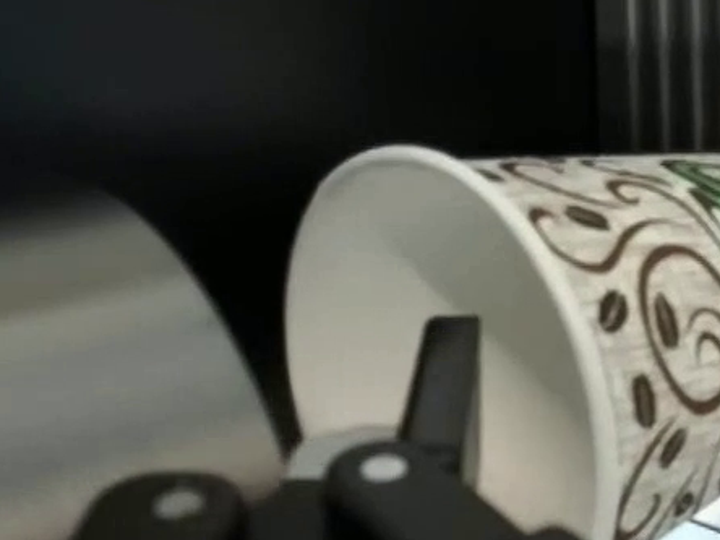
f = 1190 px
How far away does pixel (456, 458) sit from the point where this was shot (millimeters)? 127 millimeters
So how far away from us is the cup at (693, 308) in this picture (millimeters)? 190 millimeters
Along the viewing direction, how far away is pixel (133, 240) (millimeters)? 160 millimeters
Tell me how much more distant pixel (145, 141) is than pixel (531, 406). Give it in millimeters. 50 millimeters
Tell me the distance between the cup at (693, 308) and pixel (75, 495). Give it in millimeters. 102 millimeters
